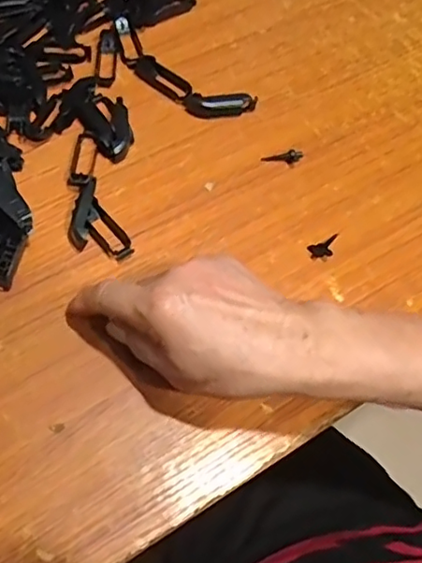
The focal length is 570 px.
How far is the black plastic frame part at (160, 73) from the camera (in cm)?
48.3
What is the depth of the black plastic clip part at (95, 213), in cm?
41.5
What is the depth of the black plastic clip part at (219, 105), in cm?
46.9
